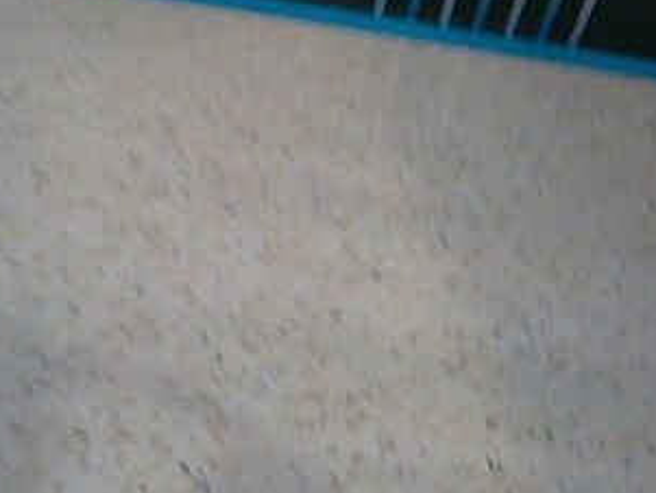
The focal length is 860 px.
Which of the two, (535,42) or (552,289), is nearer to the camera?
(552,289)

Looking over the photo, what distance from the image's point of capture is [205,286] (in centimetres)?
27.9

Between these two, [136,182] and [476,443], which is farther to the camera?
[136,182]

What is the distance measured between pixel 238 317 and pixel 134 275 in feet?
0.123

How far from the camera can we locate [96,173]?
0.313m

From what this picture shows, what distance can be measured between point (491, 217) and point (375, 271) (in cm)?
6.4

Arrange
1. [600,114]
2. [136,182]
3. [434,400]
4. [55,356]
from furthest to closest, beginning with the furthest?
1. [600,114]
2. [136,182]
3. [434,400]
4. [55,356]

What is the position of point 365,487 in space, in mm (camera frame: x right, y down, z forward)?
(10, 66, 233)

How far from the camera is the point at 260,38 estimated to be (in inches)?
16.50

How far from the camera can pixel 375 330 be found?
0.922 ft

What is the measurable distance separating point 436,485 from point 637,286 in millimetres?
133

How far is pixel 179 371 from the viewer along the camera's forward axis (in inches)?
9.80

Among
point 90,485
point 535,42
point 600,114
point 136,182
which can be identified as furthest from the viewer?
point 535,42

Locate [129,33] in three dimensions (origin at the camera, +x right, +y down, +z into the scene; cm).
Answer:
(-9.4, -10.0, 39.8)

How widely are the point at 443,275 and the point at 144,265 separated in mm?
105

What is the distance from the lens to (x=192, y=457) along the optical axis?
0.228m

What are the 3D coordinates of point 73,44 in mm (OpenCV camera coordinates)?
(-116, -92, 380)

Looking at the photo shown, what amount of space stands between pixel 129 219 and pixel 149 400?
81mm

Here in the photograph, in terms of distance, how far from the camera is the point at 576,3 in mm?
490

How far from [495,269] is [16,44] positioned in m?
0.228

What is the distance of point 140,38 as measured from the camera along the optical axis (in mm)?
396

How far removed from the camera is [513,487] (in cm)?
24.4
